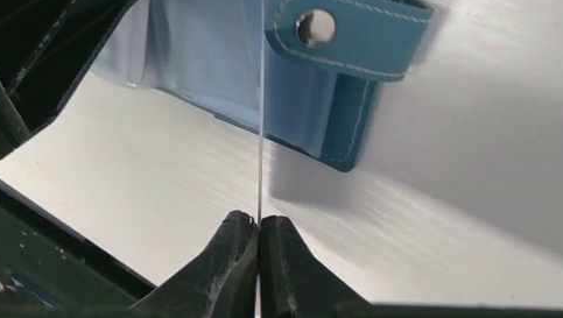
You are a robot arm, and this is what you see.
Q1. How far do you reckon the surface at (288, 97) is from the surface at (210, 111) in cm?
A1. 3.6 centimeters.

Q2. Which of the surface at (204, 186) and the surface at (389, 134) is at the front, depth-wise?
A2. The surface at (389, 134).

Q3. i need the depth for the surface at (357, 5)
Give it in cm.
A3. 13.3 centimeters.

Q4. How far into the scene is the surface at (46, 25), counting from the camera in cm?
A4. 12.7 centimeters.

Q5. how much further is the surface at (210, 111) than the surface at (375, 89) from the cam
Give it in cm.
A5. 2.8 centimeters.

